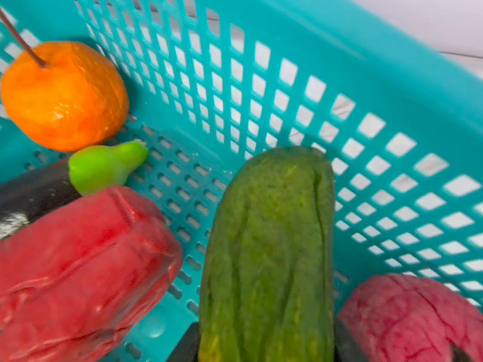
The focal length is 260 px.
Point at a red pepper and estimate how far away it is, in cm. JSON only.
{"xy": [68, 281], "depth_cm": 10.1}
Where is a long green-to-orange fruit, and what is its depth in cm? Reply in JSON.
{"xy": [266, 349], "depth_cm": 6.9}
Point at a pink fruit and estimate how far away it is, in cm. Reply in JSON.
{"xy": [429, 341], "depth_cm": 9.4}
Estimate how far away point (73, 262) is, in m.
0.10
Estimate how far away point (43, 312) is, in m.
0.10
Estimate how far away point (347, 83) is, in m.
0.08
